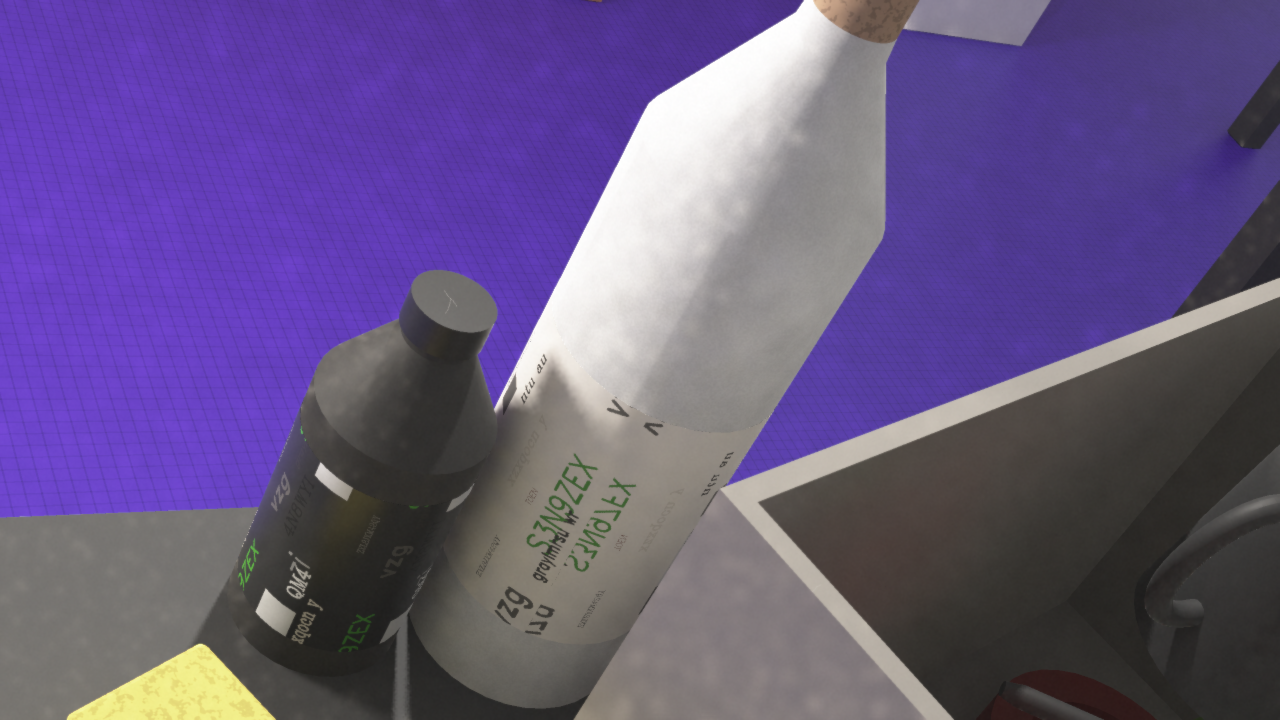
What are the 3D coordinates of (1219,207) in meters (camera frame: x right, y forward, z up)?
(0.922, 2.877, 0.243)

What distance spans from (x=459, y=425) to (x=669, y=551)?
0.10 meters

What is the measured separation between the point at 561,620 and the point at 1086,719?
18.8cm

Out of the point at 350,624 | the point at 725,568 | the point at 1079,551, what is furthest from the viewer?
the point at 1079,551

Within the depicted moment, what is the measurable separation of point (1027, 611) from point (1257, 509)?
0.23 m

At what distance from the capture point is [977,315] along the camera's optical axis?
2.32 meters

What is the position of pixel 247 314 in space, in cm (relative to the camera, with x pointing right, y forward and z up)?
(-37.9, 174.6, 4.4)

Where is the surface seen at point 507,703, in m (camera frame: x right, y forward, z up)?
(-0.051, 0.691, -0.131)

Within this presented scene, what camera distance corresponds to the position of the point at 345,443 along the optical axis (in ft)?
1.96

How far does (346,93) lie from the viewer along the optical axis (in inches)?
82.52

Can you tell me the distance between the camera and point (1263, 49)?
3.52 m

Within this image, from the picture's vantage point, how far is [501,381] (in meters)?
1.83

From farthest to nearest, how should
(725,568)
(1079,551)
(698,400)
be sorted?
(1079,551) > (698,400) > (725,568)

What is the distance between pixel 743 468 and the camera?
188.7 centimetres

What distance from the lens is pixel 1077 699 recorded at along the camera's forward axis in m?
0.79

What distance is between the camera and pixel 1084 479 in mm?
718

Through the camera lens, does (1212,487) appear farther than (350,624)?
Yes

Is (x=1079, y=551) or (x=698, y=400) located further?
(x=1079, y=551)

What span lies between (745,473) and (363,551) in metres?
1.28

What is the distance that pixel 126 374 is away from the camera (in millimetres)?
1621

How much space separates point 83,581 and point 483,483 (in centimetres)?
14.8

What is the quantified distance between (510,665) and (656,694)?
17.4 cm

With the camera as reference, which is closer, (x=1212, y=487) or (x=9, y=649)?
(x=9, y=649)
